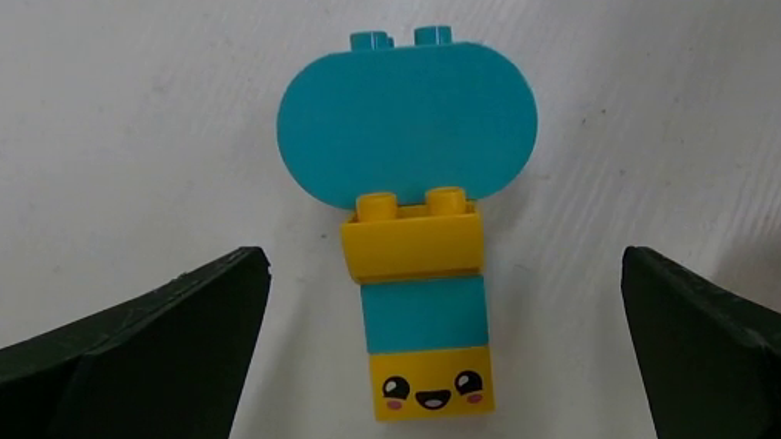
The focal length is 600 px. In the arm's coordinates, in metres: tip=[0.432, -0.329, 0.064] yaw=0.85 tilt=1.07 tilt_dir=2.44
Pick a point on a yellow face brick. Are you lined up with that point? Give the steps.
Yellow face brick: at (422, 385)
Where the gripper would land if it went straight down: (439, 260)
Gap right in the picture ≈ -0.005 m
Gap up in the picture ≈ -0.031 m
Picture right, in the arm's axes = (cos(yaw), sin(yaw)) = (cos(0.85), sin(0.85)) = (0.660, 0.751)
Picture up, in the arm's axes = (-sin(yaw), cos(yaw)) = (-0.751, 0.660)
Move = gap right × picture right + gap up × picture up = -0.005 × (0.660, 0.751) + (-0.031) × (-0.751, 0.660) = (0.020, -0.024) m
Target = tip + move = (0.432, -0.329) + (0.020, -0.024) = (0.452, -0.353) m
Distance to move = √(0.020² + (-0.024)²) = 0.031 m
Lined up (within 0.02 m)? 0.031 ≥ 0.02, so no
